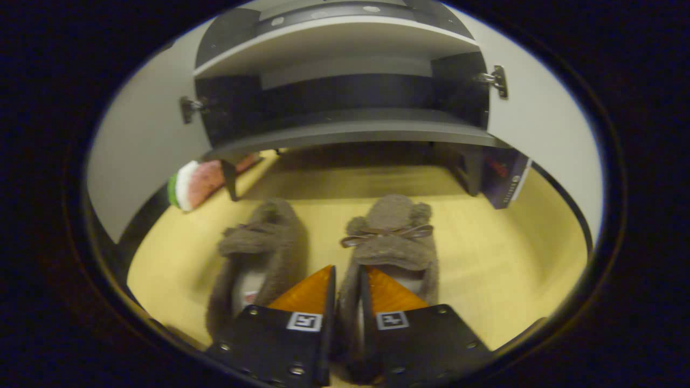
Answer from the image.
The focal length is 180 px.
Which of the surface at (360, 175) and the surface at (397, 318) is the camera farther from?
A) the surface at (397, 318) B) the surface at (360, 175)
B

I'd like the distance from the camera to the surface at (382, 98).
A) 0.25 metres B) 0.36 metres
B

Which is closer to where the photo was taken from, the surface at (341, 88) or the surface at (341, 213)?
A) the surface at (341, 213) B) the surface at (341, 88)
A

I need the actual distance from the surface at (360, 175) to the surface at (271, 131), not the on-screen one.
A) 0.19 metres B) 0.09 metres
A

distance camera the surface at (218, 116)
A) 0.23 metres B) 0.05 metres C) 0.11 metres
A

